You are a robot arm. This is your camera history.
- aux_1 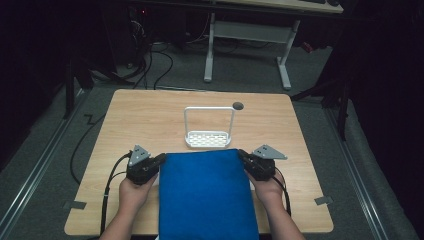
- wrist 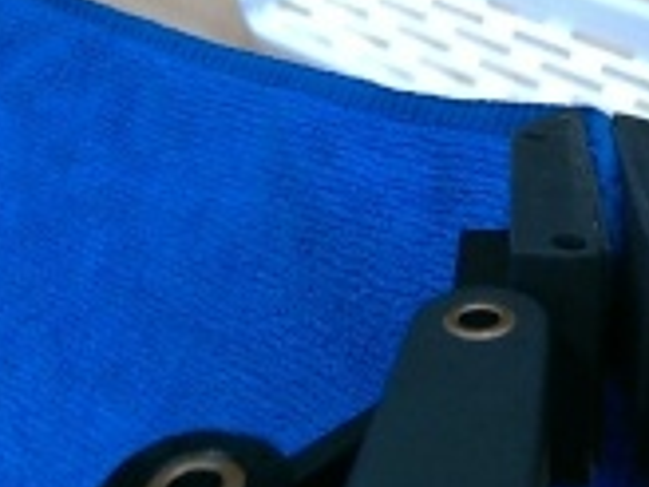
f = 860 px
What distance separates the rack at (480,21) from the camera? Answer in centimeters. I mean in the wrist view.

25.8 centimetres

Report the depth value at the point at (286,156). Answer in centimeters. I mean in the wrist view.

17.6 centimetres

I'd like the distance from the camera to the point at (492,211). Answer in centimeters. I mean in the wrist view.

14.2 centimetres

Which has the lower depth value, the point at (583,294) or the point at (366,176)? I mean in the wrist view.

The point at (583,294)

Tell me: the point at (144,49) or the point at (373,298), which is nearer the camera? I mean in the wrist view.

The point at (373,298)

